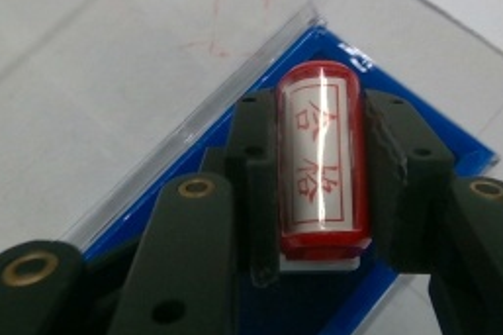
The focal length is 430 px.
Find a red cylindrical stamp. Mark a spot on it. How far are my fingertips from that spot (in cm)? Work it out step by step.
Where the fingertips would meet: pixel (308, 148), depth: about 10.8 cm
Red cylindrical stamp: pixel (325, 228), depth: about 10.0 cm
Ahead = object depth - fingertip depth = 10.0 - 10.8 = -0.8 cm
Right of the fingertips: about 0.4 cm
Down from the fingertips: about 1.9 cm
Total distance = sqrt(ahead^2 + right^2 + down^2) = sqrt((-0.8)^2 + 0.4^2 + 1.9^2) = 2.1 cm
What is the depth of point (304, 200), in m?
0.102
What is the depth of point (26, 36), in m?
0.186
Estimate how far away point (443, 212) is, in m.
0.082
